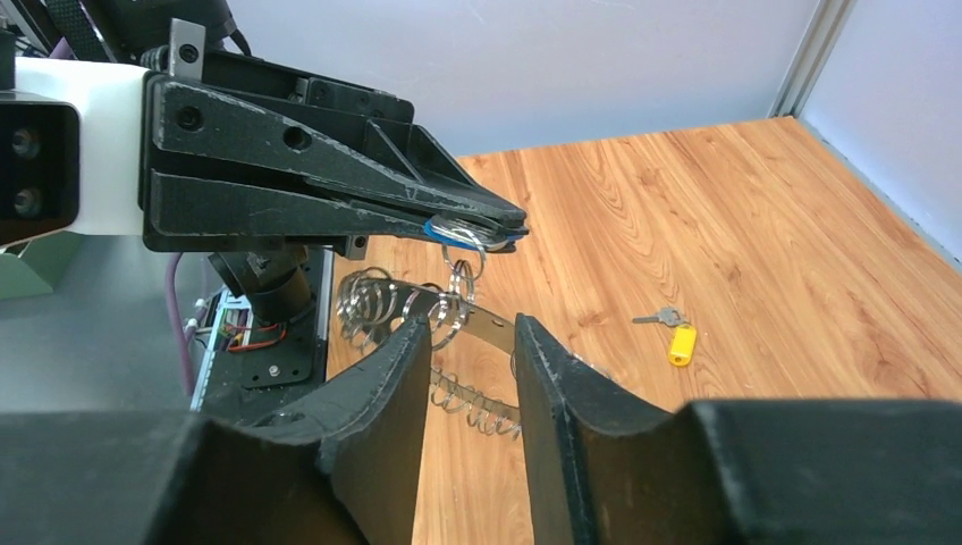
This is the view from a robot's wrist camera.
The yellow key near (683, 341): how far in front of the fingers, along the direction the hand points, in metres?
0.179 metres
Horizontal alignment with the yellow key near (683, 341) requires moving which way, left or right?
Right
